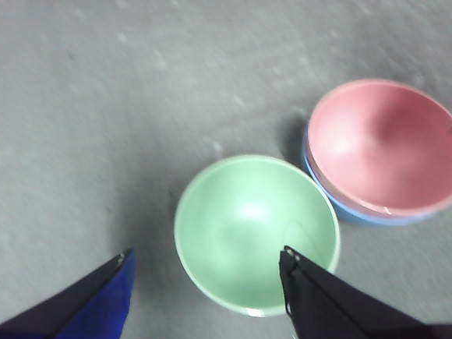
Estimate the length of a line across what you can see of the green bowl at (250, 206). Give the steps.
Physical span ≈ 14.9 cm
Opposite edges: (195, 282), (313, 182)
Span in pixels = sqrt((313 - 195)^2 + (282 - 182)^2) = 155 px
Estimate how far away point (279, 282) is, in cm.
34.8
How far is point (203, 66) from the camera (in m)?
0.509
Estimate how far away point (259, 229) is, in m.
0.394
